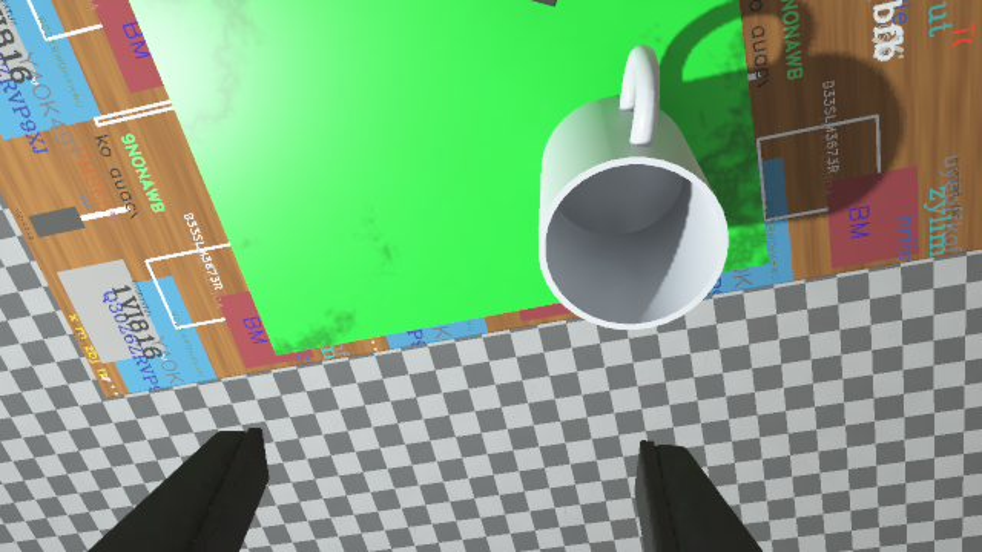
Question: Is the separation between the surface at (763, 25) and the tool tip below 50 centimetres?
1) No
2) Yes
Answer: 2

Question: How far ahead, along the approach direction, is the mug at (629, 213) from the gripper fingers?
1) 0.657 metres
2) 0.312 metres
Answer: 2

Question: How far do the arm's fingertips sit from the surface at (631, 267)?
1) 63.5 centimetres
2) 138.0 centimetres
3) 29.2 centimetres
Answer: 3

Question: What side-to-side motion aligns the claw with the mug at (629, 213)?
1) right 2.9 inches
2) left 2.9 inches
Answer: 1

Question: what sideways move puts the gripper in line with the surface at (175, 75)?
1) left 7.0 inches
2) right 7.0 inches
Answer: 1

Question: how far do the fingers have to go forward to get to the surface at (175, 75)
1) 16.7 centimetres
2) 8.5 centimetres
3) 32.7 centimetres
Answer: 3

